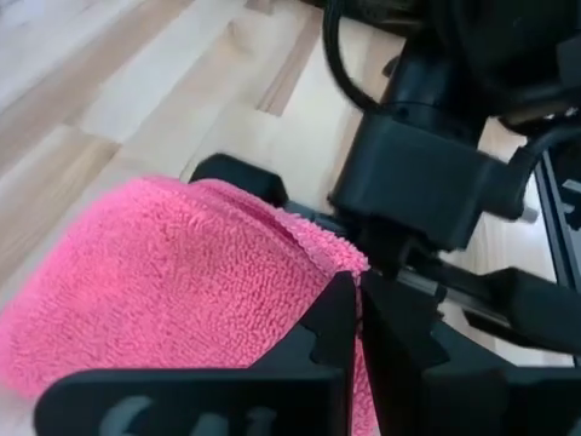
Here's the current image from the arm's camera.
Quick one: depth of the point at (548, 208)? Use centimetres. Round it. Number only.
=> 31
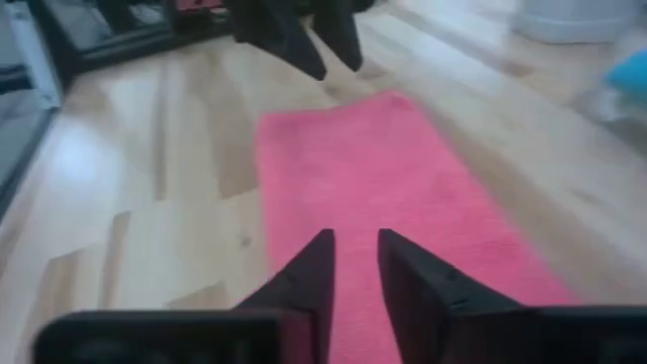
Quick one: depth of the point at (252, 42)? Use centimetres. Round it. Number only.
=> 25
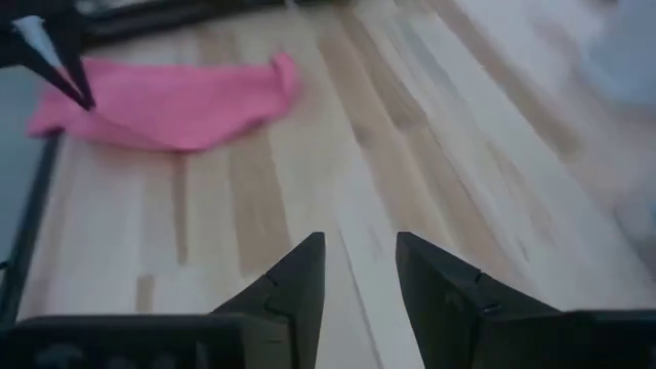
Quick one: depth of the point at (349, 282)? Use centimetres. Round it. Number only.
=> 27
